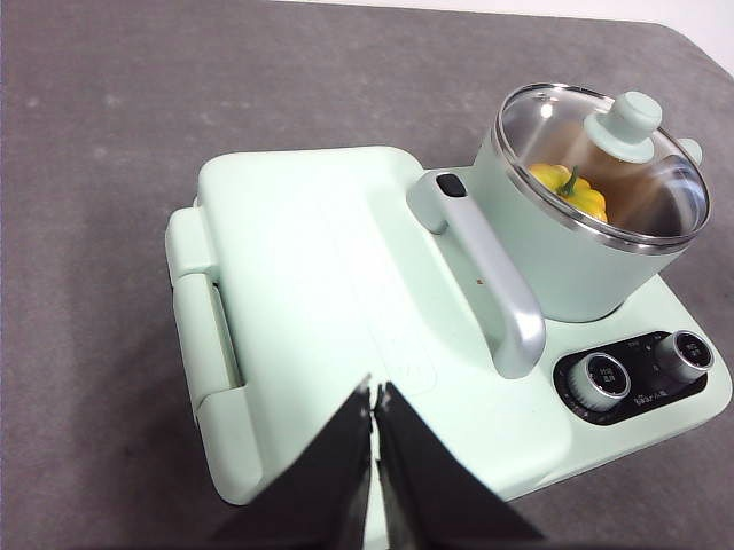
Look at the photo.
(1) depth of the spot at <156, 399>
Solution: 13.0 inches
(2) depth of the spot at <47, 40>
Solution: 20.0 inches
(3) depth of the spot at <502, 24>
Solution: 31.1 inches
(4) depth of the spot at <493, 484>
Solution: 10.2 inches
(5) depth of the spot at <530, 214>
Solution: 12.8 inches
